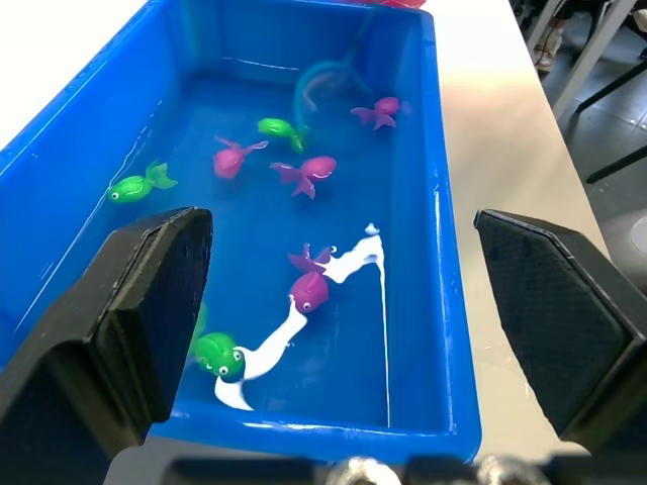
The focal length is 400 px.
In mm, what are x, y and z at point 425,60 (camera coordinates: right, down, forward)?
(61, -108, 231)

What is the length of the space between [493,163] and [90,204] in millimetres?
271

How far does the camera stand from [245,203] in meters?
0.228

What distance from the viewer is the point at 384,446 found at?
4.18 inches

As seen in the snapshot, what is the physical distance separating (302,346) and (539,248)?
12.8cm

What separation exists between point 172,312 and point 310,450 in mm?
61

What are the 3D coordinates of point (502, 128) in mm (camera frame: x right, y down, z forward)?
(151, -95, 327)

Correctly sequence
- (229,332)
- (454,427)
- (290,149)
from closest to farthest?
1. (454,427)
2. (229,332)
3. (290,149)

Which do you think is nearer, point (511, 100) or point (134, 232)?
point (134, 232)

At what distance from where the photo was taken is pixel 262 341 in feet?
0.597

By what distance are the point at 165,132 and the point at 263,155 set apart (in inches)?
2.62

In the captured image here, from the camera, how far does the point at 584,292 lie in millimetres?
62

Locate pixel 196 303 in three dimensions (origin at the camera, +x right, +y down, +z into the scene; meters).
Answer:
(-0.027, 0.013, 0.086)

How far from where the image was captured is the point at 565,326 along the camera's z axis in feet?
0.219

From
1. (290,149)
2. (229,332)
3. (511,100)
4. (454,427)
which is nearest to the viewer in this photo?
(454,427)

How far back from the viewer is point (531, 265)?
3.00 inches

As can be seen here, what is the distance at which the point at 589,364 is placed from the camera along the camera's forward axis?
0.062 metres

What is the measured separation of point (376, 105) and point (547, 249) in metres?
0.234

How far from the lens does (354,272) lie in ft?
0.675

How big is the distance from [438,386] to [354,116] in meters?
0.211

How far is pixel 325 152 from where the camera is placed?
0.844 feet

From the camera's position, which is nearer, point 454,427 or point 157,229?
point 157,229

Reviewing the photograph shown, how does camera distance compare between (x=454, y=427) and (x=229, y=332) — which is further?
(x=229, y=332)
